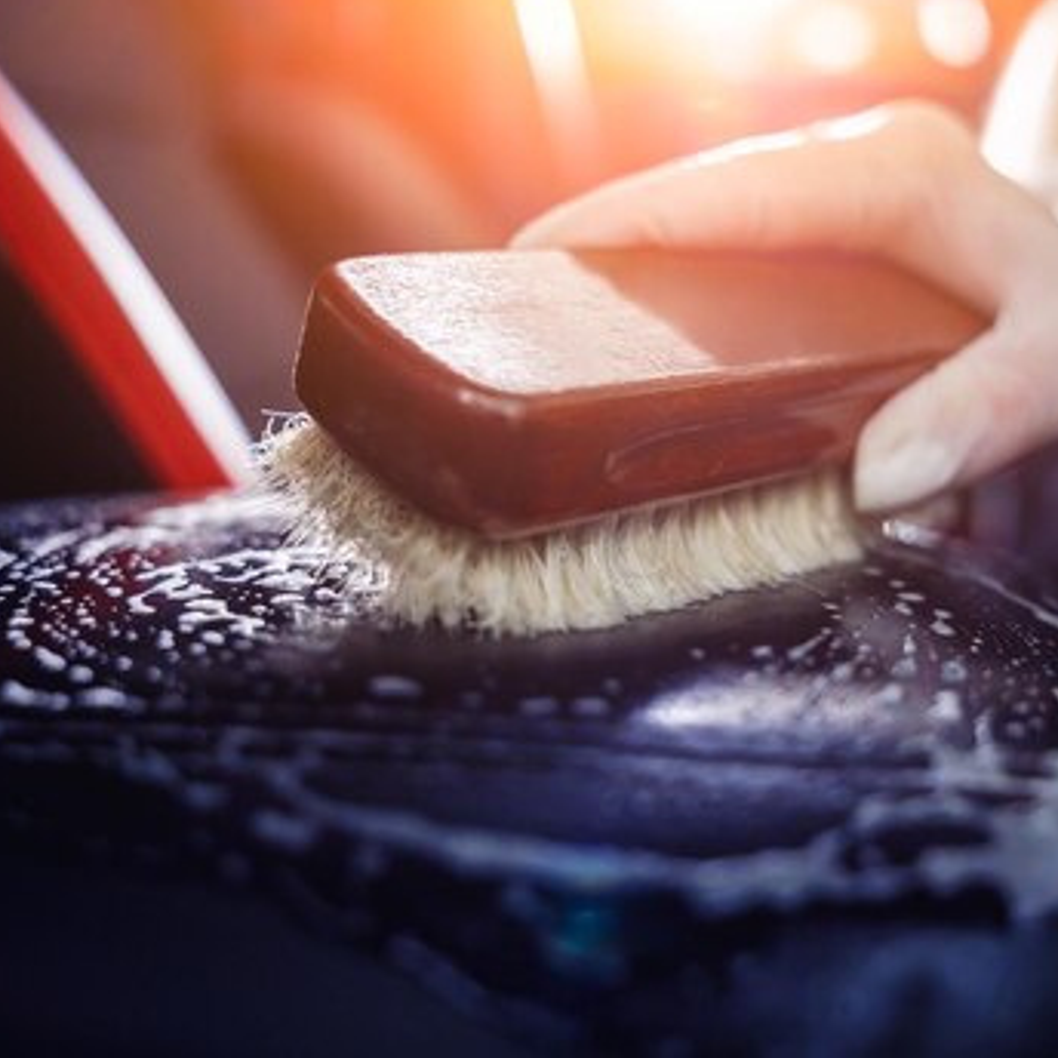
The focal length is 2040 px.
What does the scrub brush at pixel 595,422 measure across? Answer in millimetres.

~65 mm

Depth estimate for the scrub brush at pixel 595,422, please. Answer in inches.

~13.4 in

